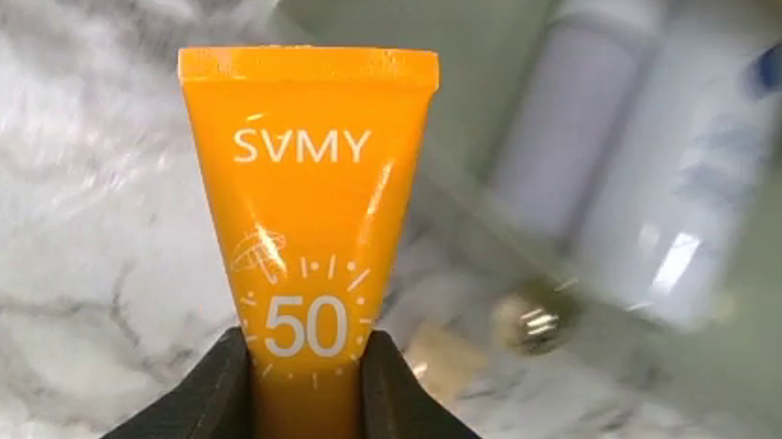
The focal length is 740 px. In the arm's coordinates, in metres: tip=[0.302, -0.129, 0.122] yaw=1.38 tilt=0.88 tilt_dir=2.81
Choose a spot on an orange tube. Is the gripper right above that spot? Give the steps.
Orange tube: pixel (306, 132)
Spot straight below the gripper: (310, 346)
Offset right in the picture ≈ -0.003 m
Offset up in the picture ≈ 0.039 m
Picture right, in the arm's axes = (cos(yaw), sin(yaw)) = (cos(1.38), sin(1.38)) = (0.190, 0.982)
Picture up, in the arm's axes = (-sin(yaw), cos(yaw)) = (-0.982, 0.190)
Move = offset right · picture right + offset up · picture up = -0.003 · (0.190, 0.982) + 0.039 · (-0.982, 0.190) = (-0.039, 0.004) m
Target = tip + move = (0.302, -0.129) + (-0.039, 0.004) = (0.263, -0.125) m
Distance to move = √((-0.039)² + 0.004²) = 0.039 m
Lined up (within 0.02 m)? 0.039 ≥ 0.02, so no
